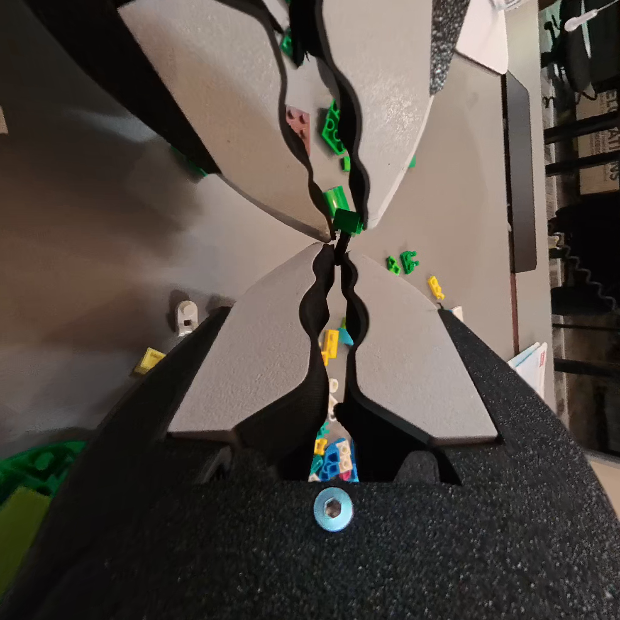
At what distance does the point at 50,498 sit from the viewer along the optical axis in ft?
0.353

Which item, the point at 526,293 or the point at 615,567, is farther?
the point at 526,293

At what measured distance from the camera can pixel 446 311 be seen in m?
0.092

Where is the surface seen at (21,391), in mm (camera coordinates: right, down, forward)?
(-90, 24, 116)

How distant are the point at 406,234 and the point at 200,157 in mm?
189

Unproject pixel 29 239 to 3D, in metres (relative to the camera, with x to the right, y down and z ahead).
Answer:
(-0.089, -0.024, 0.113)

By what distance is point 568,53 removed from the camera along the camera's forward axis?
177.8 cm

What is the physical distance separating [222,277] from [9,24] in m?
0.105

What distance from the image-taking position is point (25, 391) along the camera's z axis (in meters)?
0.116

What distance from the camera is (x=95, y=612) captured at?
0.151 ft

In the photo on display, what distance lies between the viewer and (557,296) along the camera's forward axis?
179.6 cm

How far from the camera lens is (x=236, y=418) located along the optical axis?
2.72 inches

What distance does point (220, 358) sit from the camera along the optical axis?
0.268 ft

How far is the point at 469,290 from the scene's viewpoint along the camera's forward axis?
0.319m

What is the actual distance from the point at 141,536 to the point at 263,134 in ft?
0.284

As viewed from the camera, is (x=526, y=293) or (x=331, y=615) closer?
(x=331, y=615)

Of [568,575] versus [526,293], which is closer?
[568,575]

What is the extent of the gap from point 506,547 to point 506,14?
558mm

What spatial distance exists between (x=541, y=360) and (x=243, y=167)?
0.492 m

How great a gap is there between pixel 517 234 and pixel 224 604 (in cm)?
47.5

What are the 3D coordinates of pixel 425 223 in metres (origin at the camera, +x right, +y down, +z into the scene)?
(0.096, -0.073, 0.263)
